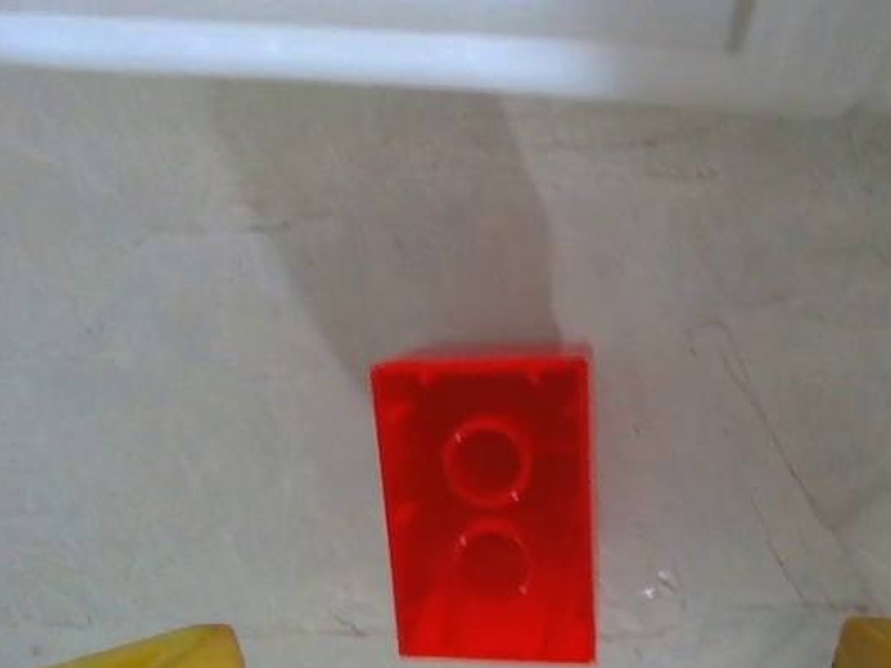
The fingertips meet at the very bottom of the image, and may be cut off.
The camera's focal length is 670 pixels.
Q1. How far is the red lego at pixel 484,435 from where the picture was taken? Round it. Use a full sentence.
A1. The picture puts the red lego at pixel 484,435 at a depth of 10 cm.

